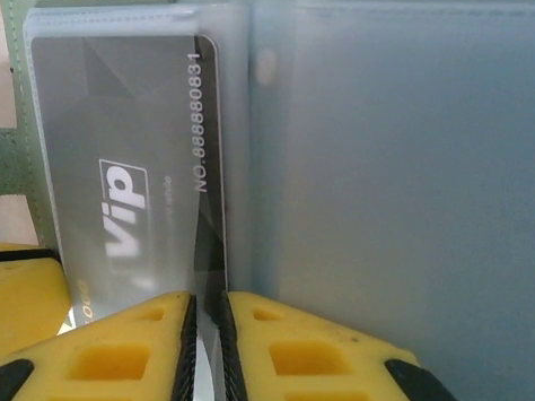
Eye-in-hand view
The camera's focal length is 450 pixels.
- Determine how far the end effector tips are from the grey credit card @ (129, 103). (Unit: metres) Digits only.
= 0.047
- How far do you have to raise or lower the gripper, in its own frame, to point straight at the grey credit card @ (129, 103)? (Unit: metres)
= up by 0.040
